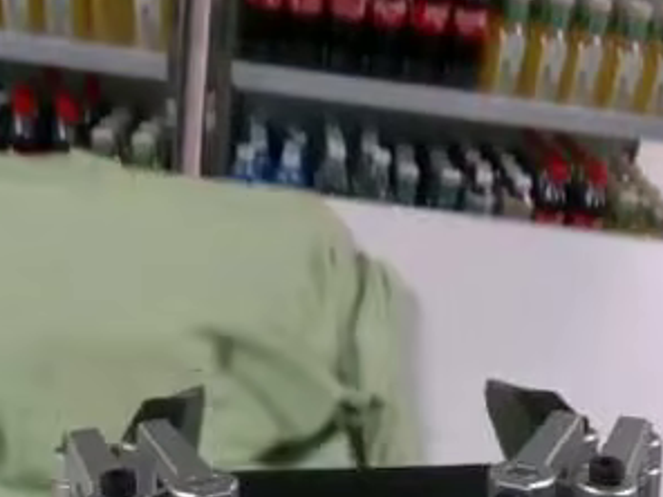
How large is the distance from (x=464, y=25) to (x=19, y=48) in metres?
0.749

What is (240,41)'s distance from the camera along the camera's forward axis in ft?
4.198

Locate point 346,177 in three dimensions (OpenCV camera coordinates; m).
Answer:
(0.029, -0.130, 1.377)

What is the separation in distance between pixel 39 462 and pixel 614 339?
28.4 centimetres

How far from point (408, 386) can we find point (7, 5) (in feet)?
3.886

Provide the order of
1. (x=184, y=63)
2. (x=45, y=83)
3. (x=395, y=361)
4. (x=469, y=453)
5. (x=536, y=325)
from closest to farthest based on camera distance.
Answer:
(x=469, y=453)
(x=395, y=361)
(x=536, y=325)
(x=184, y=63)
(x=45, y=83)

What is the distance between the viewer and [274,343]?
1.049 ft

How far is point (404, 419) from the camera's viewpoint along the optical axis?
289 mm

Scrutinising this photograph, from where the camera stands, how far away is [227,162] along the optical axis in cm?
134.3

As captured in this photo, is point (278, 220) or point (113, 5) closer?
point (278, 220)

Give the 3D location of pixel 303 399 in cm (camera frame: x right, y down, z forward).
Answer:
(-1.1, 6.1, 29.4)

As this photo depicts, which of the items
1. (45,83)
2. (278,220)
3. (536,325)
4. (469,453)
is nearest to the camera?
(469,453)

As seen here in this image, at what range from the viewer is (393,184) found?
1378 millimetres

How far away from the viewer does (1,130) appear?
52.83 inches

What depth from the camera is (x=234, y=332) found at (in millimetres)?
326

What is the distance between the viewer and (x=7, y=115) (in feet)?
4.525

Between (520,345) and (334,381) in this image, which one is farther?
(520,345)

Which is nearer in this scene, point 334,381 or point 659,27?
point 334,381

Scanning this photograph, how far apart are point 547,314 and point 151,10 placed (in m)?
1.048

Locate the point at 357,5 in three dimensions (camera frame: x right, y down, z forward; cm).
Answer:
(4.5, -41.1, 126.5)

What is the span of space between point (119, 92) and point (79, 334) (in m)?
1.257

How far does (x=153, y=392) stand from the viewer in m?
0.293

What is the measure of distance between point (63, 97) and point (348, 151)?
53.1 cm
